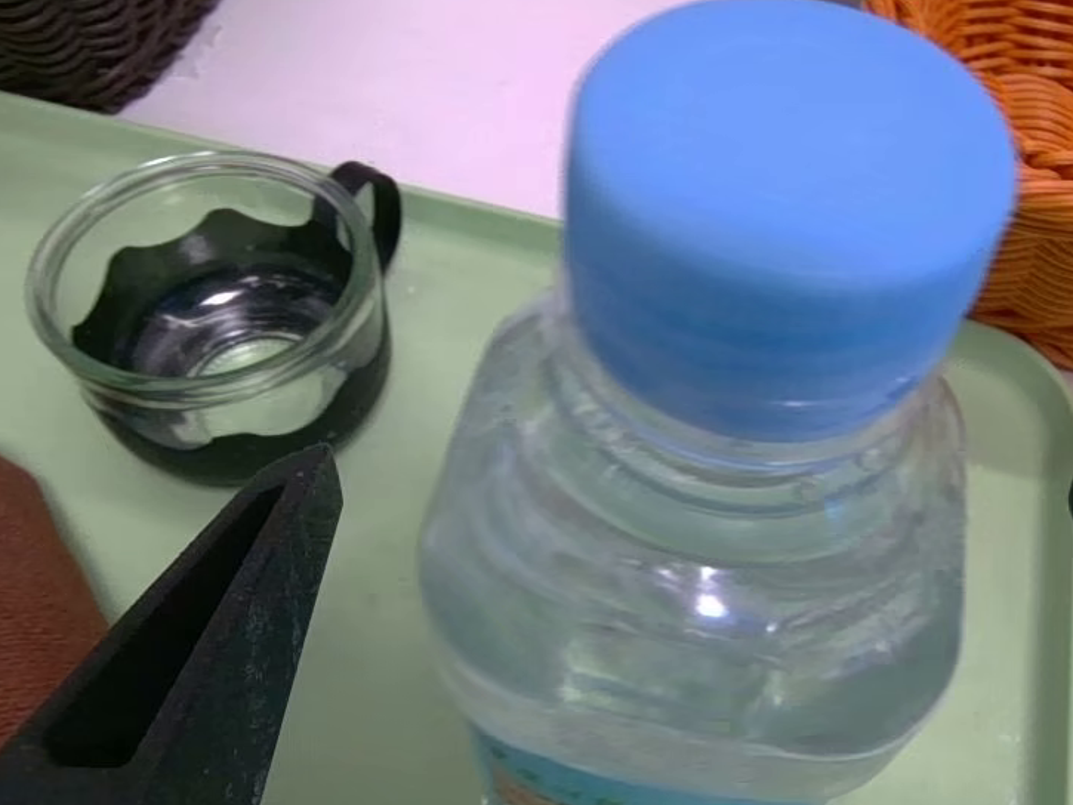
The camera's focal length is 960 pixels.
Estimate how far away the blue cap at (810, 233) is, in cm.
6.6
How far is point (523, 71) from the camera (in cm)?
35.0
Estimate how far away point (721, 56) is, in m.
0.069
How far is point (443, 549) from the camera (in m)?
0.100
